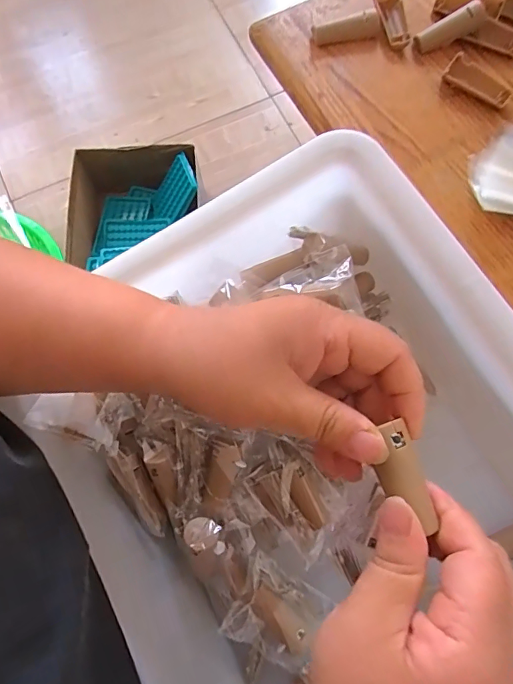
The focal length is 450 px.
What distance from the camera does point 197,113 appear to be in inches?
38.68

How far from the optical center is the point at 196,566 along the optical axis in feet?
1.085

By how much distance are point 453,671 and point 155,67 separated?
1.164 metres

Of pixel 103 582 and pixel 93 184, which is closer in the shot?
pixel 103 582

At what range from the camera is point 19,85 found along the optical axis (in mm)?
1001

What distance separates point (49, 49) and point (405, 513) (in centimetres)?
122.9

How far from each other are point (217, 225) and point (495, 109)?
225mm

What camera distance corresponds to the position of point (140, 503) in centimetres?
29.9

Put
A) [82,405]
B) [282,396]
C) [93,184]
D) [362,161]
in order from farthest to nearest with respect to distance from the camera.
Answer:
[93,184], [82,405], [362,161], [282,396]

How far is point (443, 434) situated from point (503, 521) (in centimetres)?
7.4

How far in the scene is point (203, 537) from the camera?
0.286 meters

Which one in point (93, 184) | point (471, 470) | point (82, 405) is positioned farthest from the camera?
point (93, 184)

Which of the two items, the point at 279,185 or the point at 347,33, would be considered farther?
the point at 347,33

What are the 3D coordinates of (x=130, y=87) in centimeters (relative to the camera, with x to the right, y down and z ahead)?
(-28.2, -57.0, 99.4)

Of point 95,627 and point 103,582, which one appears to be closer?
point 95,627

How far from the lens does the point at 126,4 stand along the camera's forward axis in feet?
3.504

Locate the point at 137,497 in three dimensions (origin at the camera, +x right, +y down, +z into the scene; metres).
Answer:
(-0.080, 0.105, 0.301)

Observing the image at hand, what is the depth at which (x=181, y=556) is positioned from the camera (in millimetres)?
329

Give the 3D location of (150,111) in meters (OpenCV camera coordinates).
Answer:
(-0.235, -0.510, 0.985)

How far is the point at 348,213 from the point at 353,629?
0.846ft

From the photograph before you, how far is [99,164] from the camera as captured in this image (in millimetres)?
809

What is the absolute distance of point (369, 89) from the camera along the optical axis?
33.2 centimetres

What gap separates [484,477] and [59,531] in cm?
30.1
